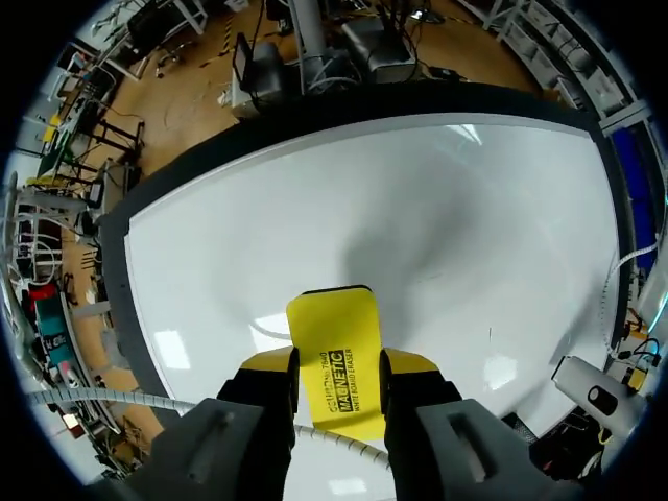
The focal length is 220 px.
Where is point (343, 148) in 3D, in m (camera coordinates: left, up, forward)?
(-0.004, 0.102, 0.193)

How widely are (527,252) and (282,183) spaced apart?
0.899 ft

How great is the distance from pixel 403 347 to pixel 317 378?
0.119 meters

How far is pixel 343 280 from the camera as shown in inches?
7.67

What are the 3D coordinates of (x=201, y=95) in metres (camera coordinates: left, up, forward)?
(0.955, 1.112, 0.999)

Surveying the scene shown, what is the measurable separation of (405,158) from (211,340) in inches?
11.09

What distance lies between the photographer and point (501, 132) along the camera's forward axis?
178 millimetres

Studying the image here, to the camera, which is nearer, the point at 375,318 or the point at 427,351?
the point at 375,318

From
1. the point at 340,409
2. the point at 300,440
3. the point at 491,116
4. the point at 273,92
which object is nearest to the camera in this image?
the point at 340,409

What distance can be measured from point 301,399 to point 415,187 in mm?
245

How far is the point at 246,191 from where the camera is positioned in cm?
20.0

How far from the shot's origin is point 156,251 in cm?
21.1

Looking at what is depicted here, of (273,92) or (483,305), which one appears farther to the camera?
(273,92)

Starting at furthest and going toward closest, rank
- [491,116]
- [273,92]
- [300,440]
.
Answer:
[273,92], [300,440], [491,116]

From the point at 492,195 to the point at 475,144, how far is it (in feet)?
0.193

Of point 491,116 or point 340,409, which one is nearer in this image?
point 340,409

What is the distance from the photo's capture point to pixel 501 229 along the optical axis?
183mm

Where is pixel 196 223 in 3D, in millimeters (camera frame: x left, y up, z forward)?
(157, 35, 205)

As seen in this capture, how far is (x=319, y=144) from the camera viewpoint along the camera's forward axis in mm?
194

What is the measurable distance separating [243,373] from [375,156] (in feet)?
0.647

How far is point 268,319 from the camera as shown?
20.0 cm

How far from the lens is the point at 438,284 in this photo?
0.189 meters

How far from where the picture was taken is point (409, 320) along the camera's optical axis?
0.191 metres
